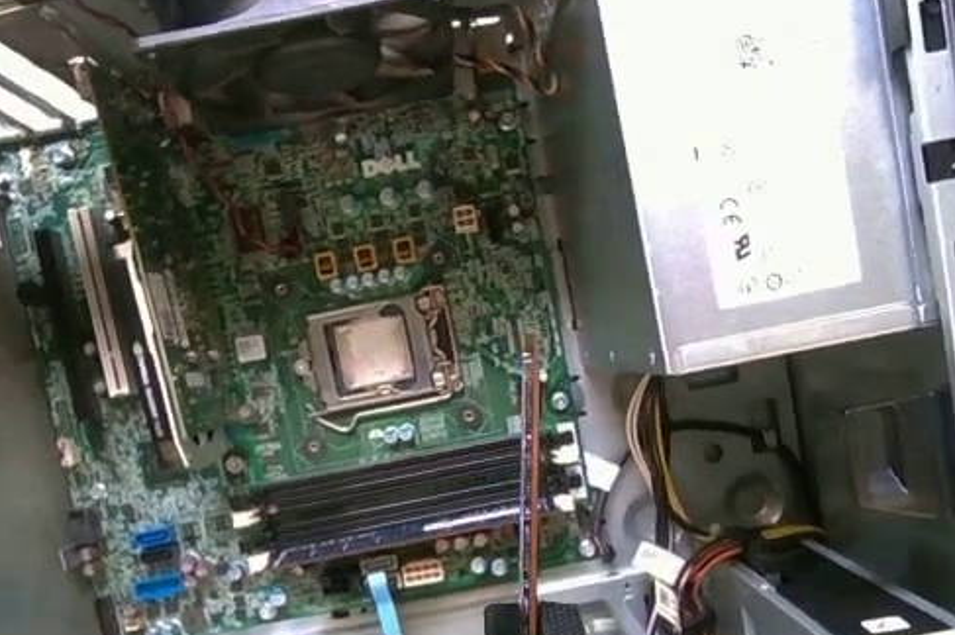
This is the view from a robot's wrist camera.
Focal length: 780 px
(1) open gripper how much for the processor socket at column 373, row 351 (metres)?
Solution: 0.067 metres
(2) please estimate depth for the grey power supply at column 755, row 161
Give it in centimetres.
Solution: 22.1 centimetres
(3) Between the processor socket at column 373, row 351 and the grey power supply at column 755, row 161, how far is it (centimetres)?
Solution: 19.4 centimetres
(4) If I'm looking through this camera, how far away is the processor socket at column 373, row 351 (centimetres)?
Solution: 36.1 centimetres
